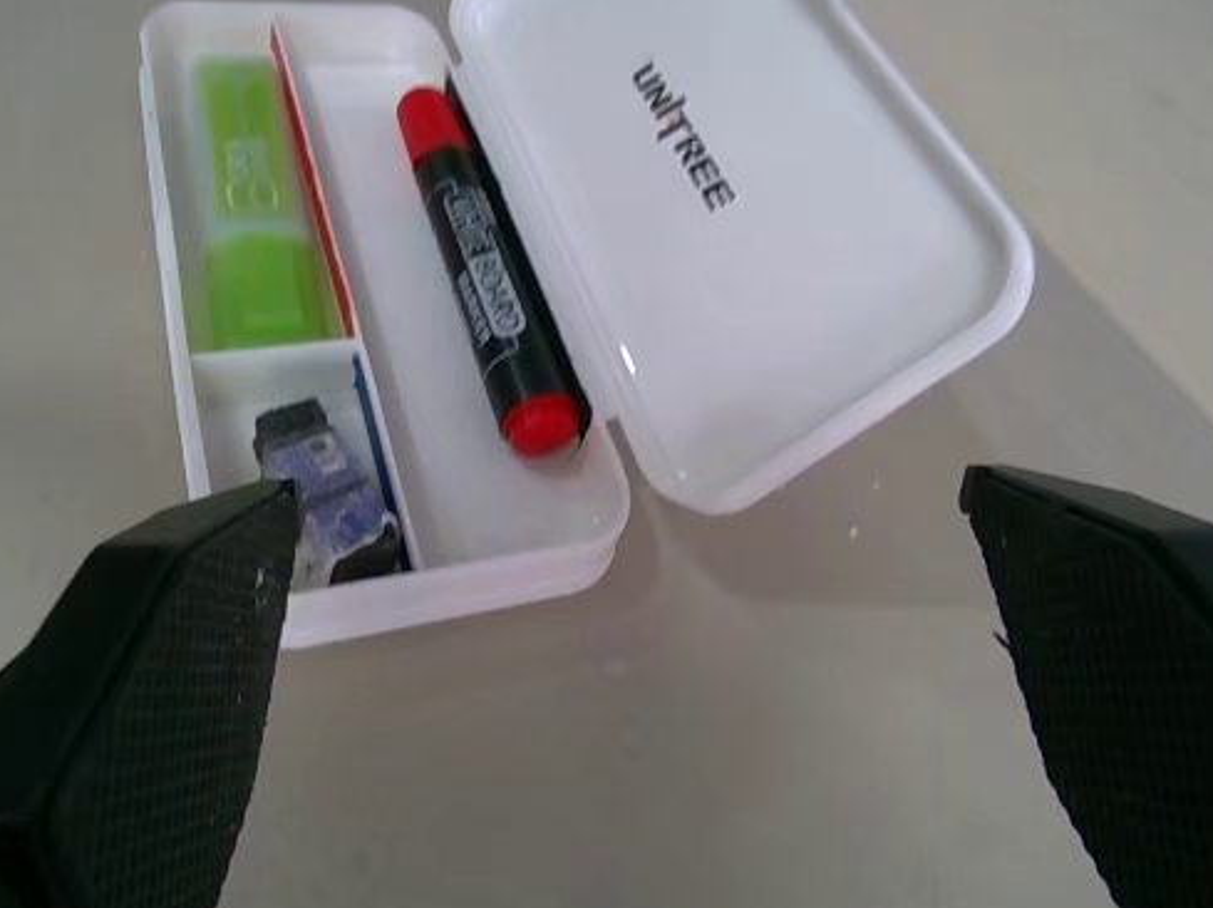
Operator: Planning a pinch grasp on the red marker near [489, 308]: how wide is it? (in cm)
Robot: ~1.9 cm
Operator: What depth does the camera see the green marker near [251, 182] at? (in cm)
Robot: ~24.9 cm
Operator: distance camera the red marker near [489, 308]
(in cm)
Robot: ~23.4 cm
